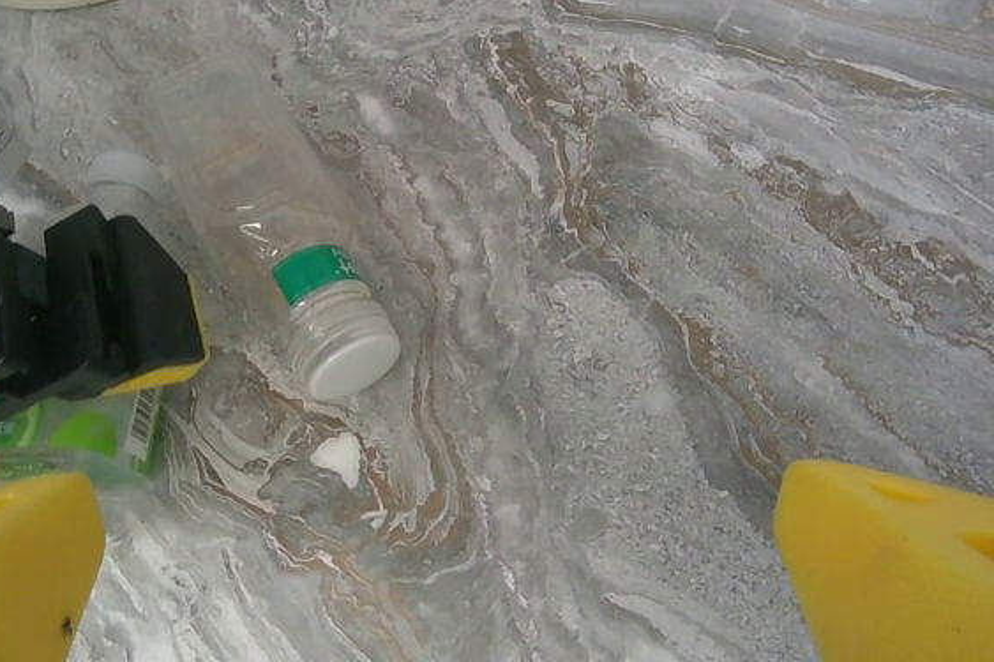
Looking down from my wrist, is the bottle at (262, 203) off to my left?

yep

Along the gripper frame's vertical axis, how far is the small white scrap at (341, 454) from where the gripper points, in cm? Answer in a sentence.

The gripper should go 12.0 cm down.

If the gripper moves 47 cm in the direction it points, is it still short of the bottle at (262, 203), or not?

nope

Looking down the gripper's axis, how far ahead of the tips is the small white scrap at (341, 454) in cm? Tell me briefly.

Roughly 14.0 cm.

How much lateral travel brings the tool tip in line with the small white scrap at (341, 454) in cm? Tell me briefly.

Estimate: 3.6 cm to the left.

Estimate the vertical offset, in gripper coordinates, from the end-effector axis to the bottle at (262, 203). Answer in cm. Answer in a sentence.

Move the gripper 5.7 cm down.

